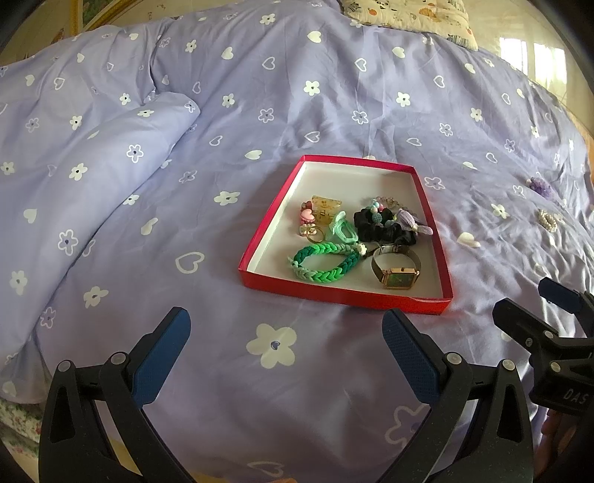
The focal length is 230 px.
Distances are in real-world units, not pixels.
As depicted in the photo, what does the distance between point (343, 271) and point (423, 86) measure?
58.2cm

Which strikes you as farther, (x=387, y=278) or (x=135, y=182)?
(x=135, y=182)

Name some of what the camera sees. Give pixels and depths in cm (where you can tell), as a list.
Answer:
- red tray (256, 256): 25.7 cm
- duvet (92, 156)
- gold watch (399, 277): 20.5 cm
- black scrunchie (366, 231): 26.4 cm
- pearl scrunchie (548, 219)
- green braided bracelet (323, 262)

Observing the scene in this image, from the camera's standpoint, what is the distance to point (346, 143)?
18.21 inches

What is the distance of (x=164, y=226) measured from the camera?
1.060 ft

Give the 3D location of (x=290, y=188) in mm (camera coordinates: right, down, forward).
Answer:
(6, -88, 353)

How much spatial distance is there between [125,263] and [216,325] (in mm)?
183

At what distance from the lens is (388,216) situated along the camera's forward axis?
27.5cm

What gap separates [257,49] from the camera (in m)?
0.437

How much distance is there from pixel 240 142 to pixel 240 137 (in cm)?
2.1

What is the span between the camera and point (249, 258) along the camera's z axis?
0.241m

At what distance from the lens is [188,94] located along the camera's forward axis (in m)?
0.551

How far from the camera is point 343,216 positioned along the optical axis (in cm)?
28.5

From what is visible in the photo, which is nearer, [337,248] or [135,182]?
[337,248]

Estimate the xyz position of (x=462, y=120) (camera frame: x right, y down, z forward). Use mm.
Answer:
(487, -343, 422)

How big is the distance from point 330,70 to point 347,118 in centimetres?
14.2

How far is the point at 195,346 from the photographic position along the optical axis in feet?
0.589

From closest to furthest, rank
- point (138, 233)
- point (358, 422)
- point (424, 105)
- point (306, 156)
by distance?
point (358, 422) → point (138, 233) → point (306, 156) → point (424, 105)
